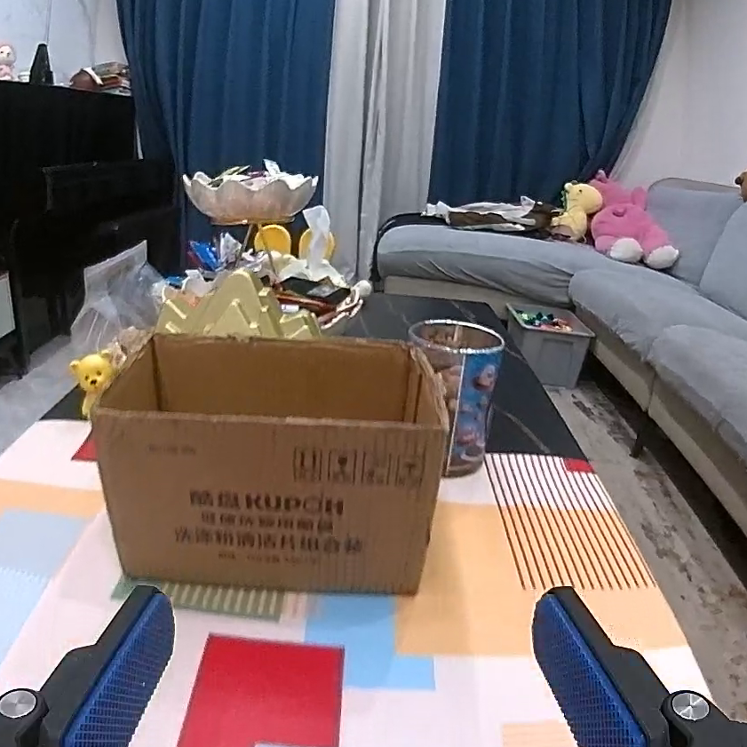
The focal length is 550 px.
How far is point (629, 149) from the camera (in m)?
2.446
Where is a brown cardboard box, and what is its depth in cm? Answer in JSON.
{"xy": [249, 463], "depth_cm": 34.2}
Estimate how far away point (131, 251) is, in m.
0.738
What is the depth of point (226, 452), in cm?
33.8
